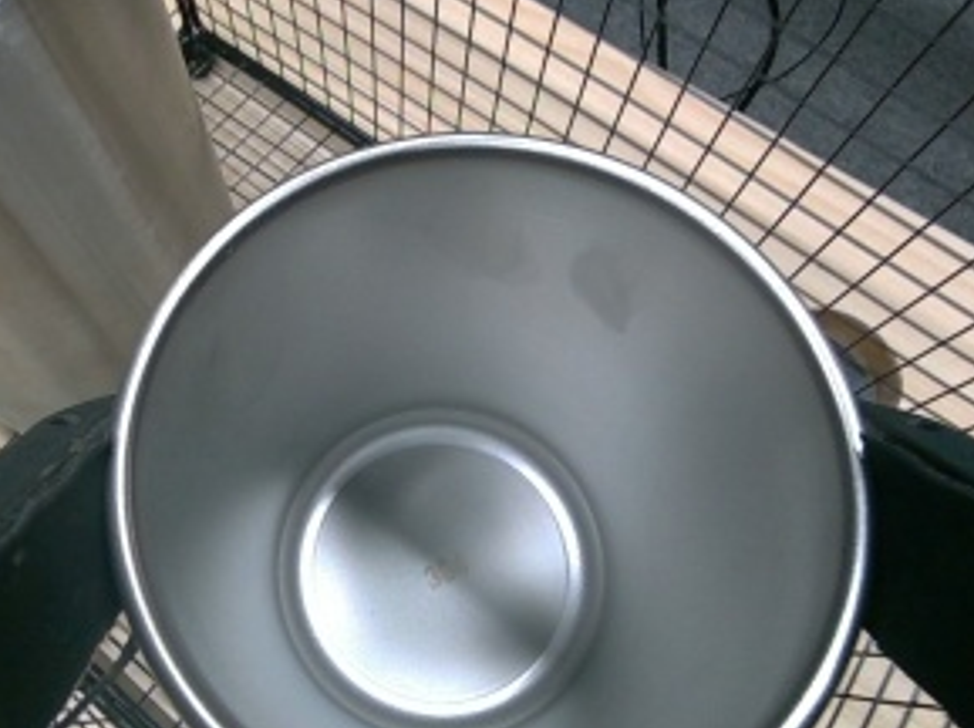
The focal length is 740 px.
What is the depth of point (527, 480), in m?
0.13
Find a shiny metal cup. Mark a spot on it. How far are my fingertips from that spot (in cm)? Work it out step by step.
Where the fingertips would meet: at (471, 419), depth: about 11.2 cm
Shiny metal cup: at (490, 503), depth: about 12.6 cm
Forward = object depth - fingertip depth = 12.6 - 11.2 = 1.4 cm
Right of the fingertips: about 0.4 cm
Down from the fingertips: about 1.5 cm
Total distance = sqrt(forward^2 + right^2 + down^2) = sqrt(1.4^2 + 0.4^2 + 1.5^2) = 2.1 cm
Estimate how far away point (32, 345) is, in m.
0.15
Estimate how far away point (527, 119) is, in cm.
30.4
